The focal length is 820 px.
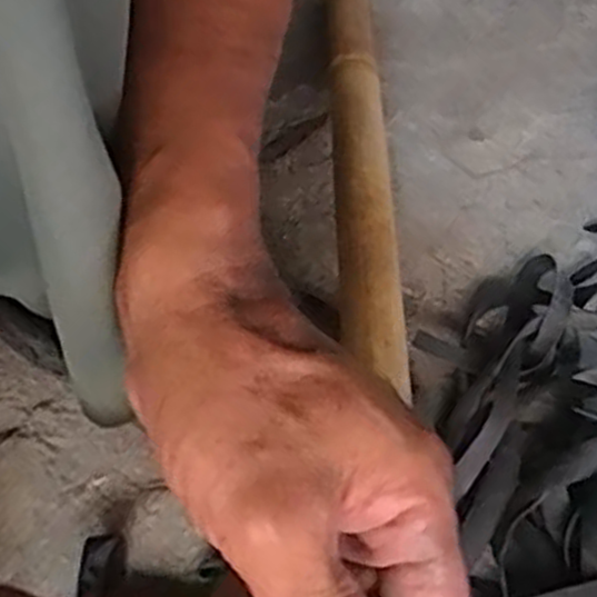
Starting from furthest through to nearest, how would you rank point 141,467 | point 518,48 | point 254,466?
point 518,48 > point 141,467 > point 254,466

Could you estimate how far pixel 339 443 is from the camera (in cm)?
23.2

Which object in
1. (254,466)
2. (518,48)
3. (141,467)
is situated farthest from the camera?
(518,48)

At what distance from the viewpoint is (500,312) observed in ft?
1.709

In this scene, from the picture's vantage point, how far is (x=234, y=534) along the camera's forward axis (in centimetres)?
22.6

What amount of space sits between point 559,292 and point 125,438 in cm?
26.5

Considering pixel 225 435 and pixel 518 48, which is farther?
pixel 518 48

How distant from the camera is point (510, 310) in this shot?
20.51 inches

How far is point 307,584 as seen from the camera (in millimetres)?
225

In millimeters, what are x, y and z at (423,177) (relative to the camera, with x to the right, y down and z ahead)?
(87, -85, 570)

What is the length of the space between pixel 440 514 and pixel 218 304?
8.8cm

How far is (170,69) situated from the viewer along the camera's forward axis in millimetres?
278

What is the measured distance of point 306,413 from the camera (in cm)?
23.2

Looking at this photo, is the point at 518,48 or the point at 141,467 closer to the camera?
the point at 141,467

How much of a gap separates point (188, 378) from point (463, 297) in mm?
325

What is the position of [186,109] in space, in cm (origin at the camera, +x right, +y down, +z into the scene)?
(-3.6, -6.1, 26.9)

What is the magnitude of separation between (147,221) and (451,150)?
36.1 centimetres

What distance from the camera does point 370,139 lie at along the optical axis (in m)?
0.496

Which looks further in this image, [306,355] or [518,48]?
[518,48]

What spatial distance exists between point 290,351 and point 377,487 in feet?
0.147

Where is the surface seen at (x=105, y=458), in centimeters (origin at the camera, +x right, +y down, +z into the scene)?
(-10.2, 8.4, 49.5)

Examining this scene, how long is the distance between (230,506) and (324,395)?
0.119ft

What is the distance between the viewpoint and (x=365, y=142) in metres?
0.494
